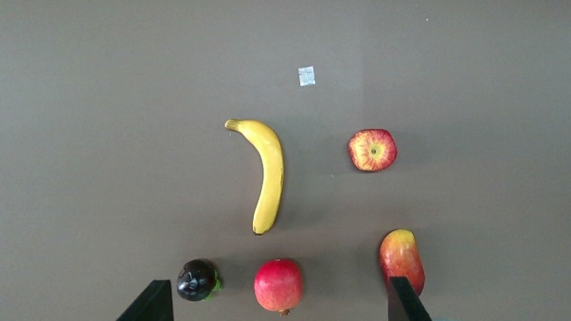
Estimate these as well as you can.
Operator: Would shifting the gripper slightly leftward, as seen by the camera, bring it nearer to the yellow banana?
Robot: yes
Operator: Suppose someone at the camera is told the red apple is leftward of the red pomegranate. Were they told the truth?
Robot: no
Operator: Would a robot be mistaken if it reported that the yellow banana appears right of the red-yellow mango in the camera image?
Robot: yes
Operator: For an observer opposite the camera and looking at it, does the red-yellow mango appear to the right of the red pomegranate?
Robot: no
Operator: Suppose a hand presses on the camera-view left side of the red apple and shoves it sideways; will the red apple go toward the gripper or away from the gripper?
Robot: away from the gripper
